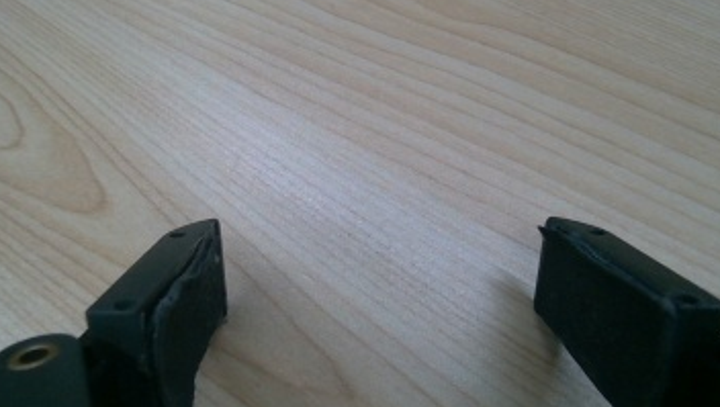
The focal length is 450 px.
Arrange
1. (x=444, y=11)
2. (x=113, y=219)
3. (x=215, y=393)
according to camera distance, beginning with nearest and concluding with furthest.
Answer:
1. (x=215, y=393)
2. (x=113, y=219)
3. (x=444, y=11)

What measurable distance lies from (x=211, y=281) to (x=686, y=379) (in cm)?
7.7

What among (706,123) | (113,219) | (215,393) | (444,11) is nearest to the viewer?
(215,393)

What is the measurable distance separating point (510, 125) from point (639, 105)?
4.4 cm

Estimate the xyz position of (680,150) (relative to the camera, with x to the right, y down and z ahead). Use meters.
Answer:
(0.095, -0.016, 0.135)

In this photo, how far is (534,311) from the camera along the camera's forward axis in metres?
0.107

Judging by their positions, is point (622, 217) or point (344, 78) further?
point (344, 78)

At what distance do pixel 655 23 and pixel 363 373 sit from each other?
0.535 feet

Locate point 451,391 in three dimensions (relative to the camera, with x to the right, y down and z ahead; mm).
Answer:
(20, 41, 97)

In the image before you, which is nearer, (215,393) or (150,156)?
(215,393)

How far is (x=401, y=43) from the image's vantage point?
0.505 ft

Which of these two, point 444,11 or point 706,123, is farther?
point 444,11

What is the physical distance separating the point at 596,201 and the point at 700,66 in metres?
0.074

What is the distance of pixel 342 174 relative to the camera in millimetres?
125

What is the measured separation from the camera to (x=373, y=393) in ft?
0.315

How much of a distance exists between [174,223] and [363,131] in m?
0.059

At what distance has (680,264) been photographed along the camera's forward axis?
0.116m

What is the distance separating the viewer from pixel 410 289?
0.109 m

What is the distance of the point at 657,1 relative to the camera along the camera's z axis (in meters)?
0.172

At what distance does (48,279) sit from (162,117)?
5.5 cm

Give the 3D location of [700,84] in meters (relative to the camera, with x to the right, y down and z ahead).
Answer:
(0.112, -0.039, 0.150)

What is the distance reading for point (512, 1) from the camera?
169 millimetres

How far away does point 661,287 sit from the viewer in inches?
2.57
